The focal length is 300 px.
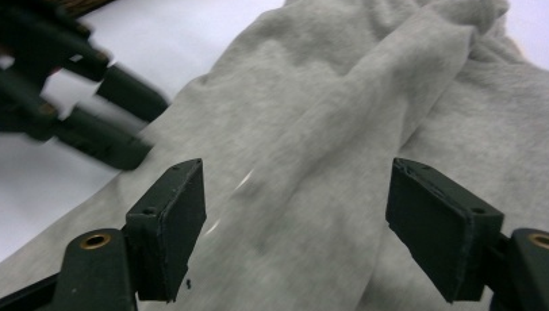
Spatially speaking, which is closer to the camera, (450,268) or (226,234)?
(450,268)

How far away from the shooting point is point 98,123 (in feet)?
0.489

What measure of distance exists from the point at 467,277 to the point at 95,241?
0.084 metres

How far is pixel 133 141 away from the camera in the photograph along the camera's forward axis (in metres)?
0.160

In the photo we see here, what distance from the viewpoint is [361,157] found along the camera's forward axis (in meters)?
0.163

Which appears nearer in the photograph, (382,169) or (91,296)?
(91,296)

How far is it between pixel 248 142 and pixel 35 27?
0.419 feet

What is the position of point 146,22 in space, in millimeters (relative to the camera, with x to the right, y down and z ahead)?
(-122, -127, 278)

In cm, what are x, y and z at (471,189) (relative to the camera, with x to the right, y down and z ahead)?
(10.5, 1.8, 15.7)

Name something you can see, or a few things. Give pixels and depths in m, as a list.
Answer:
- grey cloth (336, 131): 0.155 m

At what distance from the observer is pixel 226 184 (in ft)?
0.531

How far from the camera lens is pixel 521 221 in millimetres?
141

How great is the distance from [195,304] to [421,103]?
0.166m

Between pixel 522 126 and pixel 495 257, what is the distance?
0.494ft

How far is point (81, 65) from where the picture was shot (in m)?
0.168

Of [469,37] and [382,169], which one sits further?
[469,37]

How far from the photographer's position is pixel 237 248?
0.139 metres

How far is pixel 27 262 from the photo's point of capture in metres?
0.147
